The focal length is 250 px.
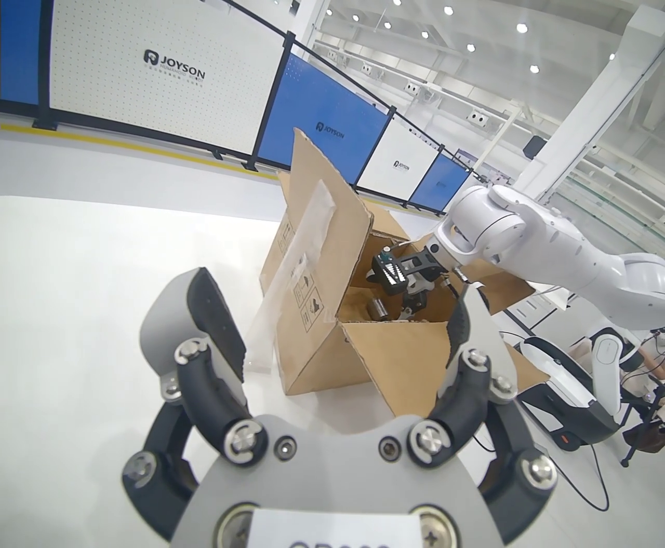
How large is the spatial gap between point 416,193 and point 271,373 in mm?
4429

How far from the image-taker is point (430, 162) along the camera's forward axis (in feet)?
13.040

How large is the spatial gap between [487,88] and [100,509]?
23.275ft

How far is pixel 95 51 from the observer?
139.1 centimetres

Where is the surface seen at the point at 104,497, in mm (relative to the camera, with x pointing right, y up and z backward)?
(-202, -192, -189)

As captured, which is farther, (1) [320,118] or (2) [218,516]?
(1) [320,118]

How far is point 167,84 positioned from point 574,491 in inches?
148.70

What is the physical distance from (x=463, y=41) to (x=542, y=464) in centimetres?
697.9

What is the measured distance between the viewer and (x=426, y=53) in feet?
16.909

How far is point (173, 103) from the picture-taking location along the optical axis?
181.9cm

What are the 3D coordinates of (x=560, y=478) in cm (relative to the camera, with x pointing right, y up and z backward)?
(127.5, -117.8, -126.9)

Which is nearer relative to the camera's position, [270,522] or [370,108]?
[270,522]

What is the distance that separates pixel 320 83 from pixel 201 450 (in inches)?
113.86

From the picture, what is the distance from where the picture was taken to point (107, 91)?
156.2 centimetres

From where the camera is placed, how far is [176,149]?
2.050m

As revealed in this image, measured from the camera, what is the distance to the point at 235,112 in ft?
6.948

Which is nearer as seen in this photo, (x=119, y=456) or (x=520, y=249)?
(x=119, y=456)

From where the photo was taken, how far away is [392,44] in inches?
209.41

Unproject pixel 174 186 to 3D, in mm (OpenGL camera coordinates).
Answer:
(-1147, 620, -1681)

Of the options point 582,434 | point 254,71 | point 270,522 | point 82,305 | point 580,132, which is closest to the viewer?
point 270,522

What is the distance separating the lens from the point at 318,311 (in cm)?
27.1

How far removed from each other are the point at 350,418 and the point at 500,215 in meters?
0.356

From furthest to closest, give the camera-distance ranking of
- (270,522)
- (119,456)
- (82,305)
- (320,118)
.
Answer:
(320,118)
(82,305)
(119,456)
(270,522)
